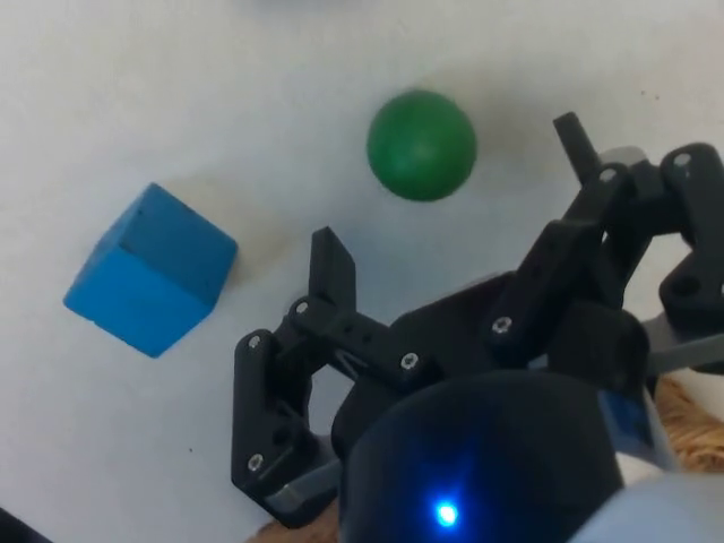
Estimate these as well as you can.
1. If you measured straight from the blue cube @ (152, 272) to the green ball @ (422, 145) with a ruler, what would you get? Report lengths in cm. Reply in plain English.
The distance from the blue cube to the green ball is 12.6 cm.
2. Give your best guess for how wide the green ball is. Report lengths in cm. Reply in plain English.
The green ball is approximately 4.2 cm in width.
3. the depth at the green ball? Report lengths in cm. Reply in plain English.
The green ball appears at a camera distance of 25.2 cm.
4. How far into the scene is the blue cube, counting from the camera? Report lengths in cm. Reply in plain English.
The distance between the camera and the blue cube comes out to 29.1 cm.
